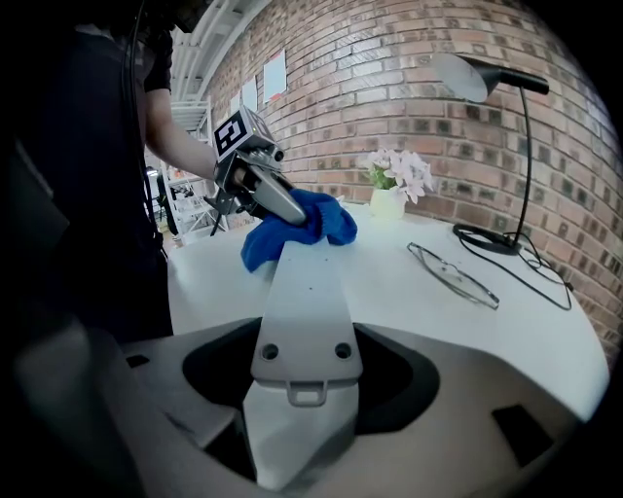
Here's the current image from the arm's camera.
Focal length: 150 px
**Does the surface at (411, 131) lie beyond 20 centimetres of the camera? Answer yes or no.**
yes

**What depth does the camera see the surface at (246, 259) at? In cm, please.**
17.0

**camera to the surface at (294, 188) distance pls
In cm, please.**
23.7

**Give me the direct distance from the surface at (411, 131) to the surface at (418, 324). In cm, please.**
53.2

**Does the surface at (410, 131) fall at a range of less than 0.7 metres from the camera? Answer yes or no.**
yes

